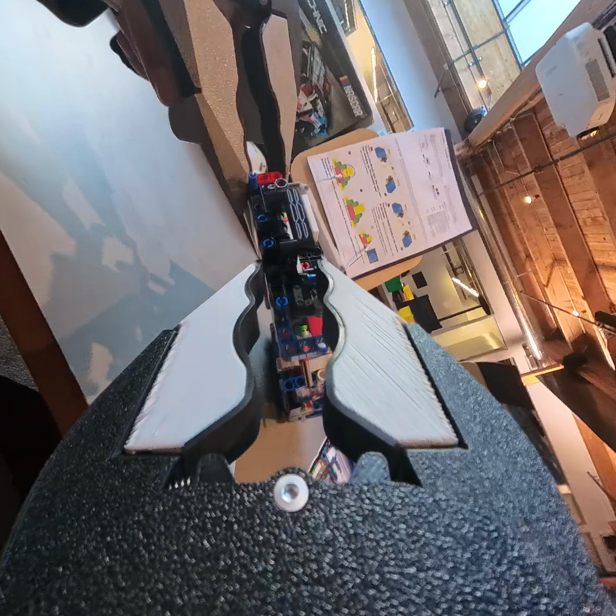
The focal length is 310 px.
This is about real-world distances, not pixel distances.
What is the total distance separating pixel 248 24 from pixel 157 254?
0.601 ft

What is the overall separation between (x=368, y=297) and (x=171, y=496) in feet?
0.267

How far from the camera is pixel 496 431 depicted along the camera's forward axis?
2.72 inches

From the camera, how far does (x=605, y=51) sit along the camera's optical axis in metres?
2.293

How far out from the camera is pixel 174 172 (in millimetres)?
341

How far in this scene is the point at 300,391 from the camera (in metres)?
0.232

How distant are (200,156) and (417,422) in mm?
455

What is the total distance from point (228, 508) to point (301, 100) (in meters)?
0.836

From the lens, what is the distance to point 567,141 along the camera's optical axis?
13.840ft

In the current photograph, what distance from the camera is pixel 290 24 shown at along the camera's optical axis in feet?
0.568

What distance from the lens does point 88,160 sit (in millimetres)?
233

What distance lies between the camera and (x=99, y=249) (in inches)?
8.46

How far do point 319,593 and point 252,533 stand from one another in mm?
12

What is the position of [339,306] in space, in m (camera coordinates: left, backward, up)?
(-0.010, -0.105, 0.001)

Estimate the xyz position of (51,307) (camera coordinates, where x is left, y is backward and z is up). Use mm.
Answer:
(149, -171, 1)

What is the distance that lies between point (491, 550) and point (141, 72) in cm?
26.4

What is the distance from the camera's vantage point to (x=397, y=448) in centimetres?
6.5

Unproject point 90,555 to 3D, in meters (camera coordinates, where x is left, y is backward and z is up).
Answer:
(0.031, -0.044, -0.035)
